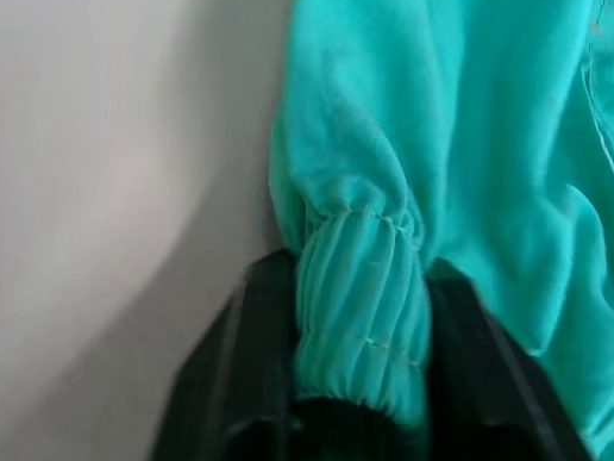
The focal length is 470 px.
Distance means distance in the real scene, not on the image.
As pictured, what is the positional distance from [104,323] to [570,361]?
3.70 inches

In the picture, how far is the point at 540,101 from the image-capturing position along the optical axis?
0.343ft

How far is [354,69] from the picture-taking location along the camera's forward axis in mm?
86

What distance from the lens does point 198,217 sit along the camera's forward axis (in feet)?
0.288

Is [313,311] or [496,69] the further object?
[496,69]

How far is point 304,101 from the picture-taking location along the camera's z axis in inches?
3.25

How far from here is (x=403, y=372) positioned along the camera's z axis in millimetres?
64

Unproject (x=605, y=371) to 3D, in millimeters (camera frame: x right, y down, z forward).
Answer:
(64, 30, 98)

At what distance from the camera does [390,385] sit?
62 mm

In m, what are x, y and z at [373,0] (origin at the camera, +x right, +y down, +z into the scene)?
(0.013, -0.045, 0.089)

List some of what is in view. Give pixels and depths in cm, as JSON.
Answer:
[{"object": "gathered elastic hem", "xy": [361, 299], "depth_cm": 6.6}]

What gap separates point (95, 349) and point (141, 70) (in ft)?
0.164

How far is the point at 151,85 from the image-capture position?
86 millimetres

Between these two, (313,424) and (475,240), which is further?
(475,240)

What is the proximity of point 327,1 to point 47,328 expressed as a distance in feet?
0.248

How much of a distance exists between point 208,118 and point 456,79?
0.056 meters

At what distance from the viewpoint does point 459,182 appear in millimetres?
101
